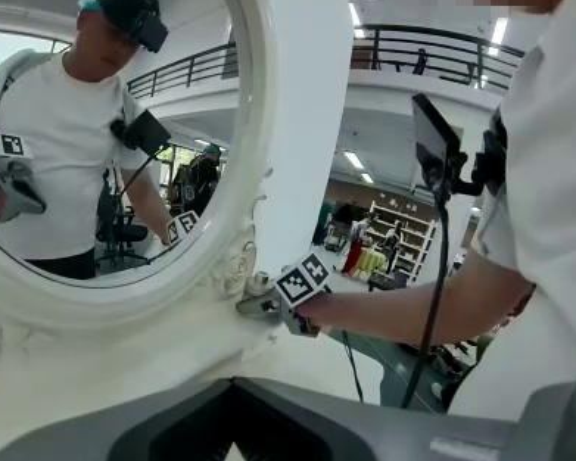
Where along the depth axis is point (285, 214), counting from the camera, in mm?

roughly 668mm

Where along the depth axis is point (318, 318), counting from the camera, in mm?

roughly 415mm

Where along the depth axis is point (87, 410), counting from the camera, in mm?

roughly 131mm

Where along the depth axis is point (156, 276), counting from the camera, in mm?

roughly 310mm

